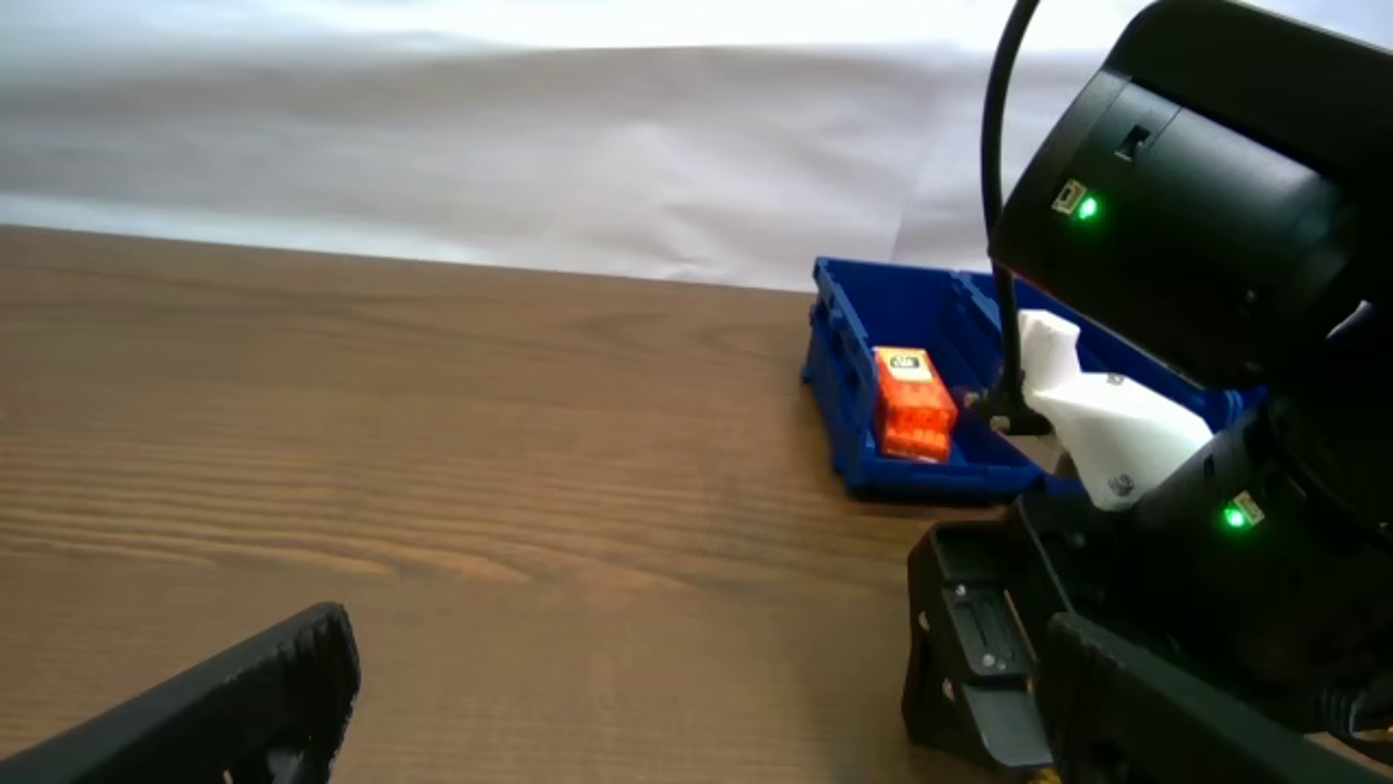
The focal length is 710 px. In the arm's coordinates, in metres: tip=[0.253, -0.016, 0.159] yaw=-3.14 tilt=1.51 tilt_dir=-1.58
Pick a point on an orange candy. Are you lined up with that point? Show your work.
Orange candy: at (917, 412)
Going straight down, the gripper lands: below the image
Error right in the image ~ 0.130 m
Error up in the image ~ 0.284 m
Image right, in the arm's axes = (cos(yaw), sin(yaw)) = (cos(-3.14), sin(-3.14)) = (-1.000, -0.002)
Image up, in the arm's axes = (-sin(yaw), cos(yaw)) = (0.002, -1.000)
Move = error right * image right + error up * image up = 0.130 * (-1.000, -0.002) + 0.284 * (0.002, -1.000) = (-0.129, -0.284) m
Goal = tip + move = (0.253, -0.016) + (-0.129, -0.284) = (0.124, -0.300) m
Distance to move = sqrt((-0.129)**2 + (-0.284)**2) = 0.312 m
Lined up (within 0.02 m)? 0.312 >= 0.02, so no
